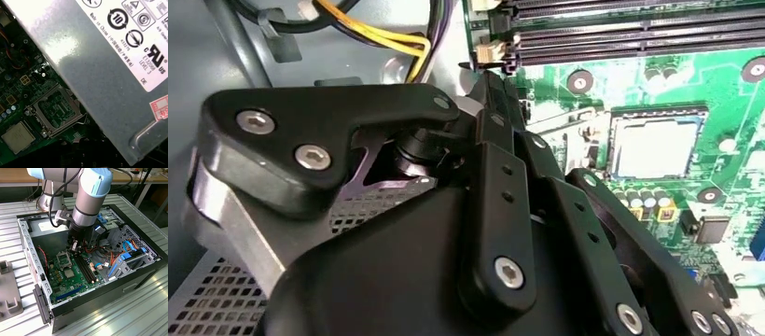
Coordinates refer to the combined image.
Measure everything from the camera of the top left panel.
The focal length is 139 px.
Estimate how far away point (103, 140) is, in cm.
11.3
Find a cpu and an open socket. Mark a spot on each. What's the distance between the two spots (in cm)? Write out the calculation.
Cpu: at (18, 137), depth ≈ 17.5 cm
Open socket: at (56, 109), depth ≈ 18.4 cm
Difference in the image plane ≈ 5.9 cm
Depth difference = 18.4 − 17.5 = 0.9 cm
Total distance = √(difference in the image plane² + depth difference²) = √(5.9² + 0.9²) = 6.0 cm
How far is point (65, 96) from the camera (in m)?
0.185
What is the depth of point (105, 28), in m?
0.044
